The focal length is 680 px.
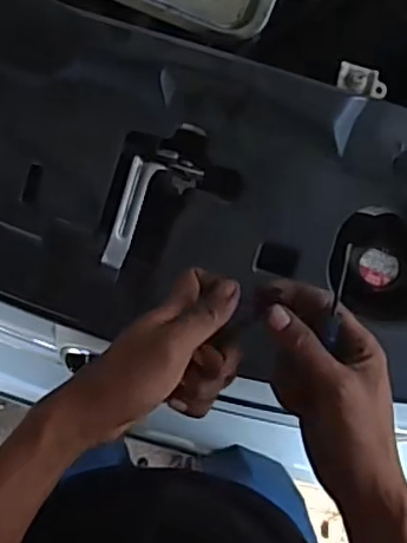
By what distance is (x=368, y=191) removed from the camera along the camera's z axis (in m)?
0.612

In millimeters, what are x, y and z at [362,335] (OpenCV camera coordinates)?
(110, 43, 480)

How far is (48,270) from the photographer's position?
2.051 ft

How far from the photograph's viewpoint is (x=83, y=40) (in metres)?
0.579

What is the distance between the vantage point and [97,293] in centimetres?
61.3

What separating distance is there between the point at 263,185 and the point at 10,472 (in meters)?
0.328

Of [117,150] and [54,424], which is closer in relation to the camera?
[54,424]

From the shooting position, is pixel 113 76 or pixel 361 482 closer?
pixel 361 482

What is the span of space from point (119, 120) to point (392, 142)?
243mm

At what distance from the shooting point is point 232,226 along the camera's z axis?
601 mm

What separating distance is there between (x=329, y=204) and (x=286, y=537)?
29.1 centimetres

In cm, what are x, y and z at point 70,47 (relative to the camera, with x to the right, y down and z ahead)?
(-11.8, -19.8, 58.1)

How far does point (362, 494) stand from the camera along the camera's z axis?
17.61 inches

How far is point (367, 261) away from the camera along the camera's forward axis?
641mm

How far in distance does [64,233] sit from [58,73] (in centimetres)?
14.2

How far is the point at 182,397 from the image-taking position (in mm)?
472

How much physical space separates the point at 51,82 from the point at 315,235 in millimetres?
272

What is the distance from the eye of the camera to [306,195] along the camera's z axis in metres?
0.609

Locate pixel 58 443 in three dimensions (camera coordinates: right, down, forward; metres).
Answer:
(-0.090, 0.104, 0.420)

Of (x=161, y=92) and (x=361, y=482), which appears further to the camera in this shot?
(x=161, y=92)

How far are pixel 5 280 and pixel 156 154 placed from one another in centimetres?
18.9
